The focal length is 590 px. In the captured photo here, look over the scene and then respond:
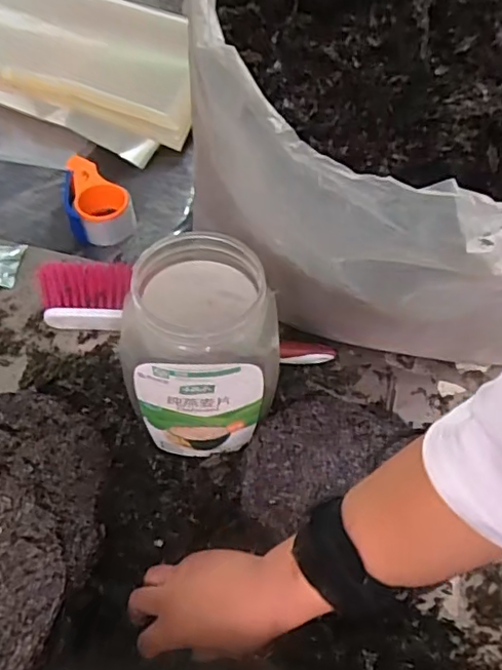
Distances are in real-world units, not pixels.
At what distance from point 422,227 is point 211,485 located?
1.018ft

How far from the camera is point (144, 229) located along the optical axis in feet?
3.13

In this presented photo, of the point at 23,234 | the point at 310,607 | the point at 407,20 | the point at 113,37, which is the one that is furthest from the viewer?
the point at 113,37

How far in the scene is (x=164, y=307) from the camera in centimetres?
58.9

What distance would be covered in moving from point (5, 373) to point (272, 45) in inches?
18.72

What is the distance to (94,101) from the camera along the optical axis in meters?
1.02

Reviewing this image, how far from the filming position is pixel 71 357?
26.43 inches

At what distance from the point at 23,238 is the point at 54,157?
19.6 centimetres

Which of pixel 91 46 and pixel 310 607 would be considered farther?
pixel 91 46

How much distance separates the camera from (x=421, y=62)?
61.4 cm

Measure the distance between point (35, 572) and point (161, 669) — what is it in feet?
0.50

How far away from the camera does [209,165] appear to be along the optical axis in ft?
2.17

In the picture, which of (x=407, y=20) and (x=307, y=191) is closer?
(x=307, y=191)

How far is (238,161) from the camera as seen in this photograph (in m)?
0.55

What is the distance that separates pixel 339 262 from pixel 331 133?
0.22 meters

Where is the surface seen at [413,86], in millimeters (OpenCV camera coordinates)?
(168, -256, 638)

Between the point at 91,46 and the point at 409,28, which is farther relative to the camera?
the point at 91,46

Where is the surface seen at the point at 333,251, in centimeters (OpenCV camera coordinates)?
(7.2, -7.2, 52.6)

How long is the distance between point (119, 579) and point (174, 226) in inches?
23.39

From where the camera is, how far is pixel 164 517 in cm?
55.8

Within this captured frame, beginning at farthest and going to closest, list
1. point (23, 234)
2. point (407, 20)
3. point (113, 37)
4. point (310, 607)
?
point (113, 37) → point (23, 234) → point (407, 20) → point (310, 607)

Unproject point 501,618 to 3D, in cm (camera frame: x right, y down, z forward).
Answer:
(23.3, 26.4, 54.3)

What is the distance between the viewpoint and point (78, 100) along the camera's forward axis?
102.7cm
